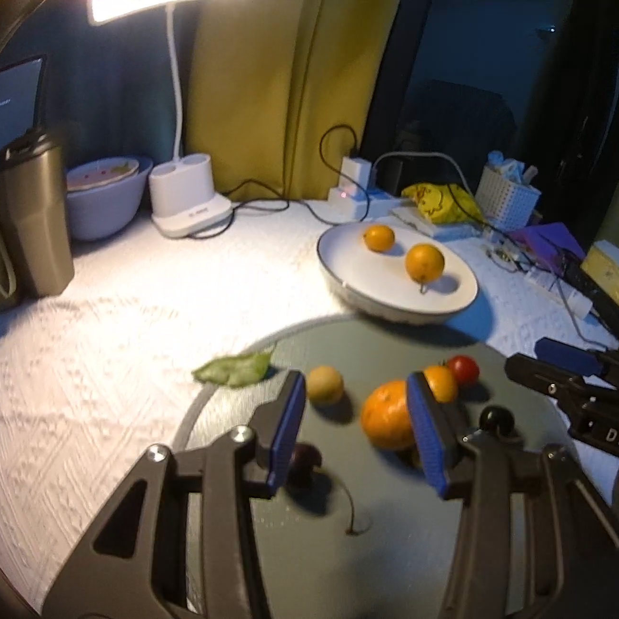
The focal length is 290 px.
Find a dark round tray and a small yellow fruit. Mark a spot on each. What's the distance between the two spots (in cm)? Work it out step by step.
Dark round tray: at (308, 548), depth ≈ 11.5 cm
Small yellow fruit: at (325, 384), depth ≈ 17.7 cm
Gap across the image ≈ 8.0 cm
Depth gap = 17.7 - 11.5 = 6.2 cm
Straight-line distance = √(gap across the image² + depth gap²) = √(8.0² + 6.2²) = 10.1 cm
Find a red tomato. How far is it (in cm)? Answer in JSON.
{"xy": [463, 369], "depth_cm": 20.6}
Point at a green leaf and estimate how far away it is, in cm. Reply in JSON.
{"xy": [234, 369], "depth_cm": 19.0}
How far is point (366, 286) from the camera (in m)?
0.29
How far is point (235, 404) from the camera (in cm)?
17.3
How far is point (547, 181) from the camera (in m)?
0.83
